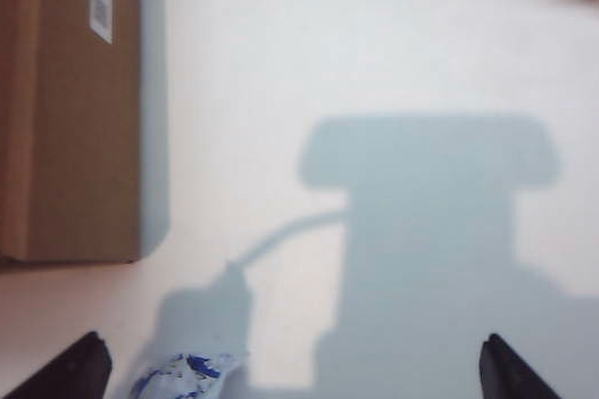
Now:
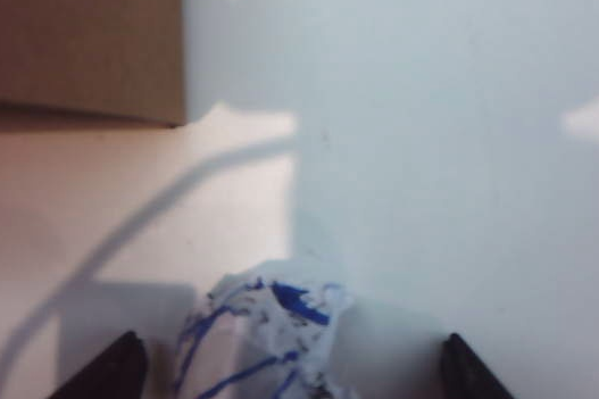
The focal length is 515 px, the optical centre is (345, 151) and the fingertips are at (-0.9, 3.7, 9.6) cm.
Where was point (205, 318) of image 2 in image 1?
[145, 379]
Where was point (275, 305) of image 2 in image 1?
[187, 368]
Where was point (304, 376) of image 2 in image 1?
out of view
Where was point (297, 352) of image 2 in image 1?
[197, 392]
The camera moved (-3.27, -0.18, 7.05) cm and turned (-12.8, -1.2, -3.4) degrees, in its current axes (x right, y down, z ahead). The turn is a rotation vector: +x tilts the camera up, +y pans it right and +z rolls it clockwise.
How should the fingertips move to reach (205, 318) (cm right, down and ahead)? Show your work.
Same point in image 1: (145, 379)
Lens distortion: small
Corrected for the turn = (145, 379) rotated by (12.8, 1.2, 3.4) degrees = (161, 240)
Disparity in y = 240 − 318 = -78 px
Pixels from centre = 240 − 151 = 89 px
Depth = (focal length × move down − pixels from centre × move ahead) ÷ disparity = (515 × (-0.18) − 89 × 7.05) ÷ (-78) = (-92.7 − 627.45) ÷ (-78) = -720.15 ÷ (-78) = 9.2 cm
Right of the camera = (x − centre x) × depth ÷ focal length = (205 − 345) × 9.2 ÷ 515 = -2.5 cm
Down from the camera = (y − centre y) × depth ÷ focal length = (318 − 151) × 9.2 ÷ 515 = 3.0 cm
Offset = (right, down, depth) − fingertips = (-2.5, 3.0, 9.2) − (-0.9, 3.7, 9.6) = (-1.6, -0.7, -0.4) cm
Would the fingertips close on that exact spot? yes
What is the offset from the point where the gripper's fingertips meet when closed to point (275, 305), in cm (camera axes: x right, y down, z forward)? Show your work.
Same point in image 1: (187, 368)
Lens distortion: small
Corrected for the turn = (187, 368) rotated by (12.8, 1.2, 3.4) degrees = (200, 233)
Disparity in x = 200 − 275 = -75 px
Pixels from centre = 200 − 345 = -145 px
Depth = (focal length × move right − pixels from centre × move ahead) ÷ disparity = (515 × (-3.27) − (-145) × 7.05) ÷ (-75) = (-1684.05 − (-1022.25)) ÷ (-75) = -661.8 ÷ (-75) = 8.8 cm
Right of the camera = (x − centre x) × depth ÷ focal length = (275 − 345) × 8.8 ÷ 515 = -1.2 cm
Down from the camera = (y − centre y) × depth ÷ focal length = (305 − 151) × 8.8 ÷ 515 = 2.6 cm
Offset = (right, down, depth) − fingertips = (-1.2, 2.6, 8.8) − (-0.9, 3.7, 9.6) = (-0.3, -1.1, -0.8) cm
Would the fingertips close on that exact spot? maybe
